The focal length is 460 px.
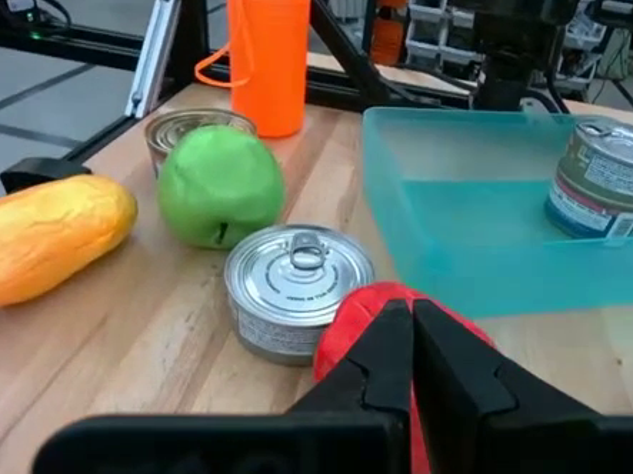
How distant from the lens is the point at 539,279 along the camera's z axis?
273 mm

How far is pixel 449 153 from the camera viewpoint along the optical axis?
409 mm

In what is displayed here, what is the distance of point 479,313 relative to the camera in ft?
0.941

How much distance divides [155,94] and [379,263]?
0.314 metres

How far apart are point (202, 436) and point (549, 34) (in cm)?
50.7

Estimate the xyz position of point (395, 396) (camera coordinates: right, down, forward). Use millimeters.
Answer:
(11, 21, 61)

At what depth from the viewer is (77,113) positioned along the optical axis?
2289 mm

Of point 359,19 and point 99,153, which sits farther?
point 359,19

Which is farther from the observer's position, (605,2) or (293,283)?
(605,2)

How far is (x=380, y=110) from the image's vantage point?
0.377m

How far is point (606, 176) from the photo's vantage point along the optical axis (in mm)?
323

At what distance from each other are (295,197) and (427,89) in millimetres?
274

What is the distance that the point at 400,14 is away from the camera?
223.3 cm

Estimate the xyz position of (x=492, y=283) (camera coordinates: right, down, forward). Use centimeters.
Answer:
(10.6, 2.8, 26.9)

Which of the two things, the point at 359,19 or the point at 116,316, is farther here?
the point at 359,19

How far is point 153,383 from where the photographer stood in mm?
242

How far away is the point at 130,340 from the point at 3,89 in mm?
2711

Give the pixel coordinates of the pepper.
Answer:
[349, 334]
